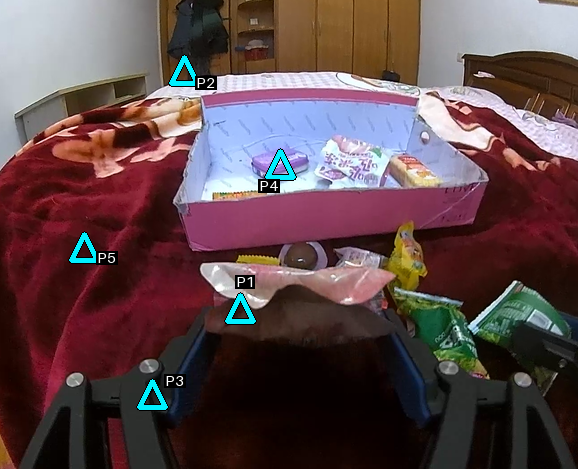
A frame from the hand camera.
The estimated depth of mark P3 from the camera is 2.5 in.
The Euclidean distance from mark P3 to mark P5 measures 7.4 in.
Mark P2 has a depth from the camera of 111.1 in.
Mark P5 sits 7.4 in from the camera.
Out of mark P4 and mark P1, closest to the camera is mark P1.
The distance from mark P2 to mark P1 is 145.0 in.
